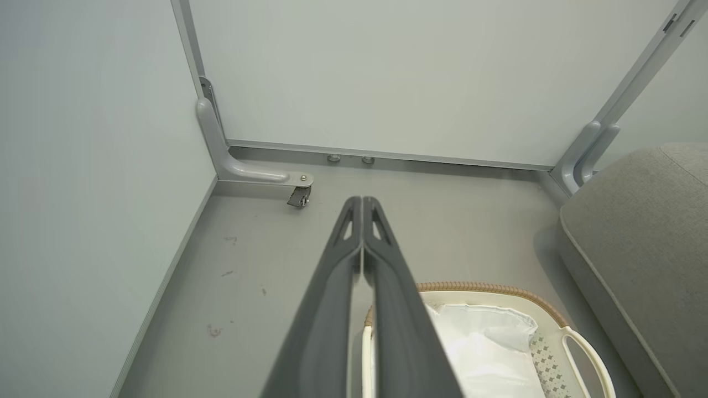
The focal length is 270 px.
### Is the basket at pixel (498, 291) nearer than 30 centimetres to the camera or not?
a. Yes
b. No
b.

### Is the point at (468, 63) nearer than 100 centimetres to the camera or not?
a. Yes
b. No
a.

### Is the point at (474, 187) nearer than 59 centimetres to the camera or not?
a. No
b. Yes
a.

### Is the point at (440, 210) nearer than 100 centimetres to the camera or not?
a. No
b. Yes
b.

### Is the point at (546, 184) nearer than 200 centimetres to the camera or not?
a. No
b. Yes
b.

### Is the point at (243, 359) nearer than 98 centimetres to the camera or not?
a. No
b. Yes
b.

